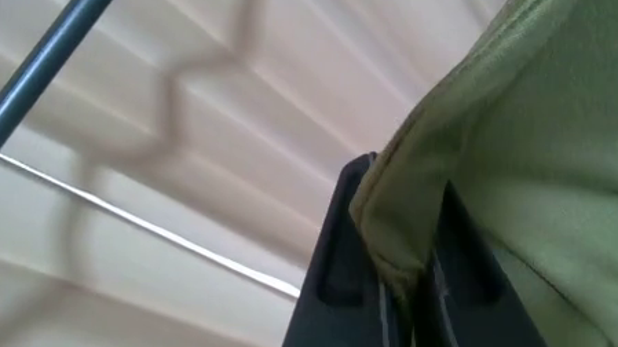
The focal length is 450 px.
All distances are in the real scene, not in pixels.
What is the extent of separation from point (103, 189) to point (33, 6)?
0.692 ft

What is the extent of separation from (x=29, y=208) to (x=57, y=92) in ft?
0.46

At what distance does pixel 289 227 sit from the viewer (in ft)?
2.59

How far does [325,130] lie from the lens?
2.527ft

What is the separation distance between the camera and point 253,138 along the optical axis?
67.0 cm

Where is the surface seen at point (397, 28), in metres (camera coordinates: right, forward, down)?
(0.153, 0.773, -0.252)

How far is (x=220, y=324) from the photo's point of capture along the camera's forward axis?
2.515ft

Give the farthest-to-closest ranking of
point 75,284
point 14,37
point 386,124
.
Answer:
point 386,124 > point 75,284 > point 14,37

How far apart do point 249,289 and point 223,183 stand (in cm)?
17.7

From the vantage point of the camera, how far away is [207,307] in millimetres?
736

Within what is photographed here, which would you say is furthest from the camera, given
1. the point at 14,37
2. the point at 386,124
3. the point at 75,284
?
the point at 386,124

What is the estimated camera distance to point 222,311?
2.461ft

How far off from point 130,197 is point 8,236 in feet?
0.48

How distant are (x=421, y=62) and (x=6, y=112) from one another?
0.64 m

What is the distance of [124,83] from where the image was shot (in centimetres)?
59.1

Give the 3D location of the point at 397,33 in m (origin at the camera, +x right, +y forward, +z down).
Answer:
(0.154, 0.776, -0.243)

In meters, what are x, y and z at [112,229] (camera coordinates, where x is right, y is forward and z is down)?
(-0.251, 0.604, 0.072)

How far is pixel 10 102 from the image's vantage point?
380 mm

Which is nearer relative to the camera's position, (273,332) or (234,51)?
(234,51)

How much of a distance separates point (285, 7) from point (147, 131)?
0.26m

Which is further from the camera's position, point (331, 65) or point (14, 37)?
point (331, 65)

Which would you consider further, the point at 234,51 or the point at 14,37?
the point at 234,51

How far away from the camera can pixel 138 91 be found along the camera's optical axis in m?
0.60
